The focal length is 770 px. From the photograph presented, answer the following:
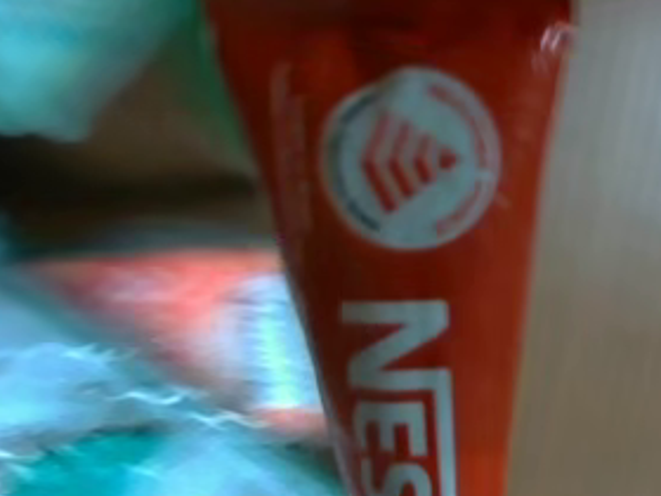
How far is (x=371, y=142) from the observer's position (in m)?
0.063

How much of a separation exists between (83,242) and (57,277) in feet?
0.041

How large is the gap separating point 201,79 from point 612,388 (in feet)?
0.532

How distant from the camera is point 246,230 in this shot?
0.215 meters

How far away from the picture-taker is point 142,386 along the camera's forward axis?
0.631 feet

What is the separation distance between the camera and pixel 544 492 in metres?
0.245

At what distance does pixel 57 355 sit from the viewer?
0.187 m

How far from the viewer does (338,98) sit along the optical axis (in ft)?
0.210

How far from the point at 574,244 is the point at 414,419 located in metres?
0.197

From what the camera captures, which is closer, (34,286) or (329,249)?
(329,249)

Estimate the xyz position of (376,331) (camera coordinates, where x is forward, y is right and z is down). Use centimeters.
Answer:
(6.3, 0.4, 0.7)

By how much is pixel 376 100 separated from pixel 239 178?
157mm

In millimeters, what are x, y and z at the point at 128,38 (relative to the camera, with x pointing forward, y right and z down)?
(206, -50, -52)

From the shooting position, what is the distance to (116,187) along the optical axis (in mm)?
209

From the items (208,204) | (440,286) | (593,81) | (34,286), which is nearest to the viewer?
(440,286)

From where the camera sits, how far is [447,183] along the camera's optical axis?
0.205ft

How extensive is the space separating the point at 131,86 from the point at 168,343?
67 millimetres

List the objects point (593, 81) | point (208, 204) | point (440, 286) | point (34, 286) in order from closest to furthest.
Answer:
point (440, 286) → point (34, 286) → point (208, 204) → point (593, 81)

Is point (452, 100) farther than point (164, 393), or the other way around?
point (164, 393)

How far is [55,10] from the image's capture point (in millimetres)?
198

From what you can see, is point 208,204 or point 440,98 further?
point 208,204

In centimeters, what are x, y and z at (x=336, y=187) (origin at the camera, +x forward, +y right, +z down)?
(6.4, 0.1, -0.5)
